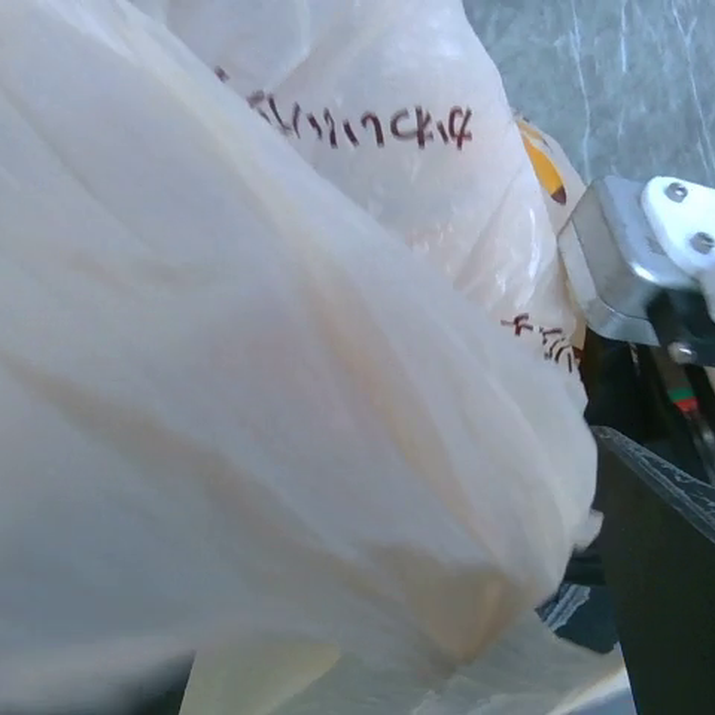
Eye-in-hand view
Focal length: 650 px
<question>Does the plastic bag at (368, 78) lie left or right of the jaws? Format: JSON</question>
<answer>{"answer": "left"}</answer>
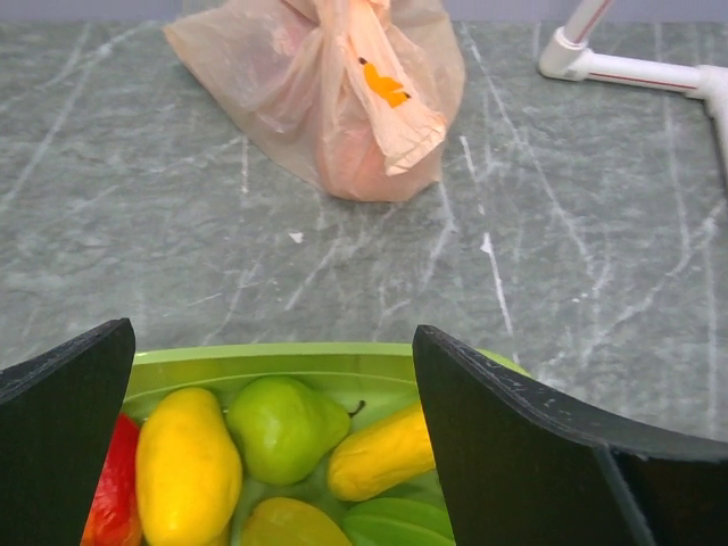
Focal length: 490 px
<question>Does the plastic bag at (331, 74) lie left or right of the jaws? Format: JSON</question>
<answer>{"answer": "right"}</answer>
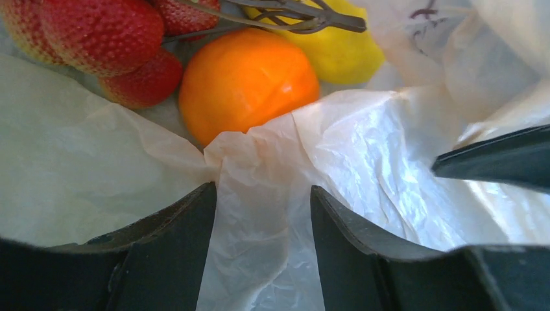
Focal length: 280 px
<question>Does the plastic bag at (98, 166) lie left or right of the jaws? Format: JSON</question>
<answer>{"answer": "left"}</answer>
